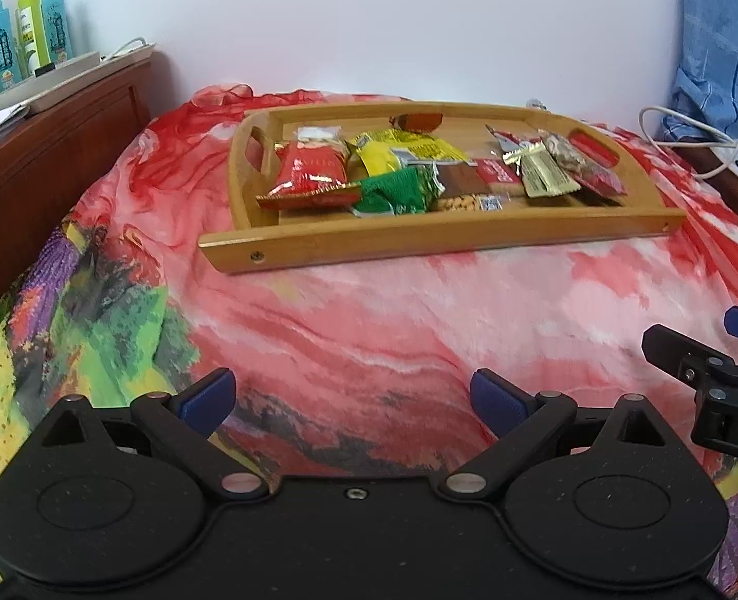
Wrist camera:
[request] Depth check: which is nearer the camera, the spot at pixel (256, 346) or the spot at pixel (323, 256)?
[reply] the spot at pixel (256, 346)
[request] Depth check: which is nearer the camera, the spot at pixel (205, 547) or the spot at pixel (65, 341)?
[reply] the spot at pixel (205, 547)
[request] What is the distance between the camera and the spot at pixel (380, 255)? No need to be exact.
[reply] approximately 0.22 m
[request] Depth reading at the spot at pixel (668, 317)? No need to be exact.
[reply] approximately 0.20 m
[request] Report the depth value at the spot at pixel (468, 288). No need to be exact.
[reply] approximately 0.21 m
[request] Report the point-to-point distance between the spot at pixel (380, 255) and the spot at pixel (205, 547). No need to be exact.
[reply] approximately 0.19 m
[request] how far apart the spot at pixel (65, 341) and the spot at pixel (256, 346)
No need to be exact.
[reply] approximately 0.12 m
